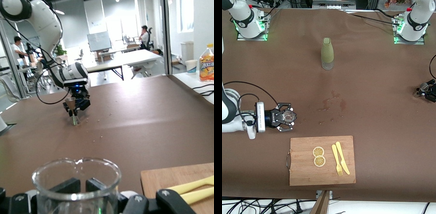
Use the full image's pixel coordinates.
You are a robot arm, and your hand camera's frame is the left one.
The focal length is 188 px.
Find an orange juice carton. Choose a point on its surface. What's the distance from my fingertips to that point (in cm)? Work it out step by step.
Where the fingertips would meet: pixel (85, 180), depth: about 16.4 cm
Orange juice carton: pixel (209, 56), depth: about 101.2 cm
Ahead = object depth - fingertip depth = 101.2 - 16.4 = 84.8 cm
Right of the fingertips: about 61.9 cm
Down from the fingertips: about -36.9 cm
Total distance = sqrt(ahead^2 + right^2 + down^2) = sqrt(84.8^2 + 61.9^2 + (-36.9)^2) = 111.3 cm
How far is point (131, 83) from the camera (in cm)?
131.6
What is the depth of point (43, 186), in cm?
12.3
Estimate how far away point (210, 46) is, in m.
1.018
